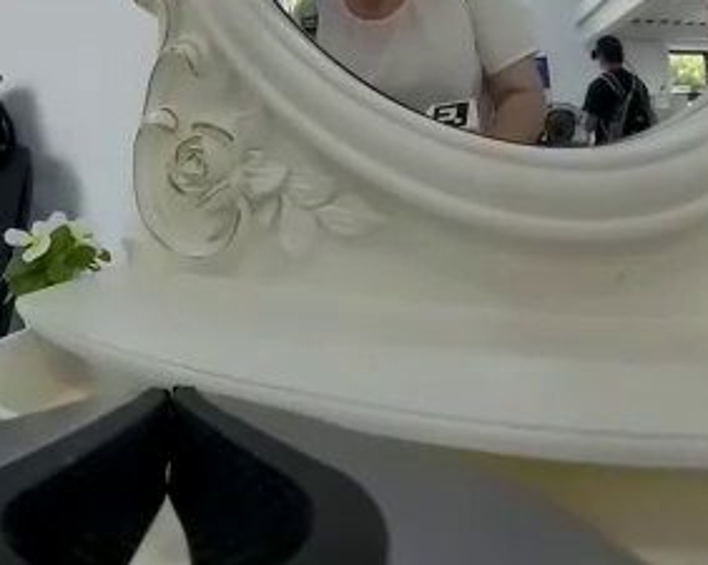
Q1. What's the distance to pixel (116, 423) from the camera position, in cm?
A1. 8.0

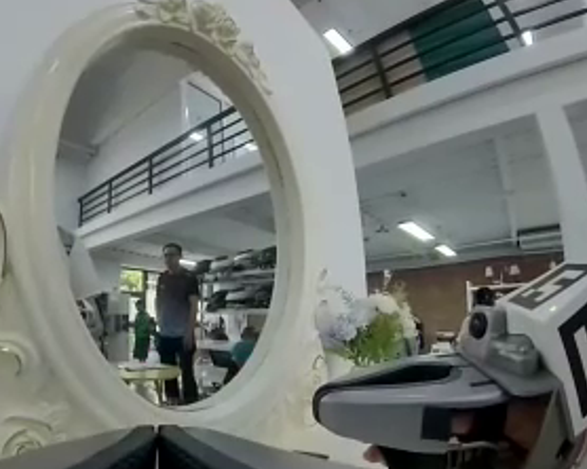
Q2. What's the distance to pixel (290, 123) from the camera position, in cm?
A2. 70.1

